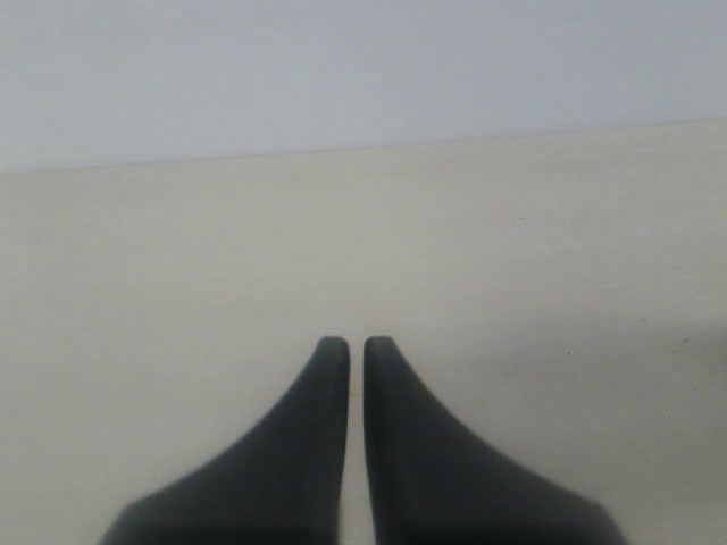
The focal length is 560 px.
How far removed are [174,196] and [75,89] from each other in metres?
0.168

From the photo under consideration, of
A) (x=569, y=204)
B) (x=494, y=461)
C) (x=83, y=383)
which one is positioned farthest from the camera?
(x=569, y=204)

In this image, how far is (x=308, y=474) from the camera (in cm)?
6.5

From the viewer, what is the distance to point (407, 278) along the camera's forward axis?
0.447 meters

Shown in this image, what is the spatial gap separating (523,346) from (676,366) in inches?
3.61

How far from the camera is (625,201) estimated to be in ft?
1.713

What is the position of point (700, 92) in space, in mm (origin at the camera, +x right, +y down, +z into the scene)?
(379, -173, 632)

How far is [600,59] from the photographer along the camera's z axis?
1.991ft

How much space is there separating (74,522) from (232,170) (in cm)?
41.8

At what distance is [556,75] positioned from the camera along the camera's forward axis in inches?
24.32

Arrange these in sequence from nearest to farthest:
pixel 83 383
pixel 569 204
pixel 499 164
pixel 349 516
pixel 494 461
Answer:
pixel 494 461
pixel 349 516
pixel 83 383
pixel 569 204
pixel 499 164

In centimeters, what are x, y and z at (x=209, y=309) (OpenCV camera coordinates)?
(-11.8, 4.8, 43.4)

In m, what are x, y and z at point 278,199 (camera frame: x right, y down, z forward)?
(-0.085, -0.050, 0.577)

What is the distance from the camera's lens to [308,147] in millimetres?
667

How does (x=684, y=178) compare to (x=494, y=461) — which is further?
(x=684, y=178)

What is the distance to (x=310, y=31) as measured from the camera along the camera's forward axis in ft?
1.923

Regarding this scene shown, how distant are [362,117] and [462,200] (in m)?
0.174

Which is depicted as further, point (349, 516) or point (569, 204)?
point (569, 204)

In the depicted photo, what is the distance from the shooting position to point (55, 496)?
0.310 metres

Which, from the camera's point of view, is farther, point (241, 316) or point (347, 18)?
point (347, 18)

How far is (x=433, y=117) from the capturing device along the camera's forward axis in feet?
2.122

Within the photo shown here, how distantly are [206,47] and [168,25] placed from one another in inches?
1.61

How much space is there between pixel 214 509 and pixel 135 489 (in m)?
0.298
